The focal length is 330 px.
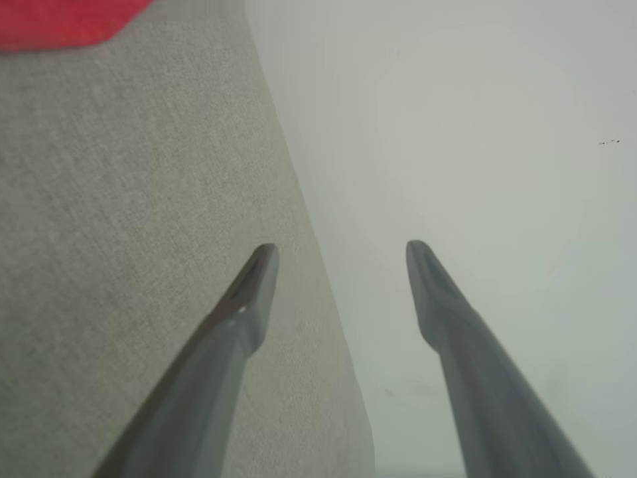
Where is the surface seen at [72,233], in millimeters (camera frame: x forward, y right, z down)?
(142, -101, -2)

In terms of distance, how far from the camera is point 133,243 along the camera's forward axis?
16.8cm

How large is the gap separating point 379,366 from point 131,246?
0.83 meters

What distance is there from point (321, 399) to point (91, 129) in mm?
333

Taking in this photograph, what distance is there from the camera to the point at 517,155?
54.7 centimetres

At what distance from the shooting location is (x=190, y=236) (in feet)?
0.67

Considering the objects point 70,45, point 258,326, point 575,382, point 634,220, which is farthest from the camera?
point 575,382

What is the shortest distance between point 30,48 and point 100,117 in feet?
0.11

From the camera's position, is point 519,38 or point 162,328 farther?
point 519,38

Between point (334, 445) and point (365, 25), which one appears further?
point (365, 25)

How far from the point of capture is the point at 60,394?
13.4 cm

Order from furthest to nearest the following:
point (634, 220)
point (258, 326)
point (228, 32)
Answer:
point (634, 220) → point (228, 32) → point (258, 326)

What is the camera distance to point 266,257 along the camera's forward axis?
0.10m

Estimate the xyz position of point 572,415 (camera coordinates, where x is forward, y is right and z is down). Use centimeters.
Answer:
(80.8, 69.4, 48.9)

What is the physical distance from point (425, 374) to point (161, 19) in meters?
0.92

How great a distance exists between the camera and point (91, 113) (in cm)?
15.4

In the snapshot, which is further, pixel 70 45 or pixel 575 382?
pixel 575 382

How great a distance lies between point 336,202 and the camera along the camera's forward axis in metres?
0.67

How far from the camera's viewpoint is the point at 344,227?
0.69 meters

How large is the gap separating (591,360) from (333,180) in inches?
31.07

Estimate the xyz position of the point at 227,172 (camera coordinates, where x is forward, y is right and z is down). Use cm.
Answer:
(25.1, -6.8, -5.0)

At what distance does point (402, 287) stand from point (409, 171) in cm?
27.8

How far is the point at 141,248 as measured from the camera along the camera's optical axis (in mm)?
171
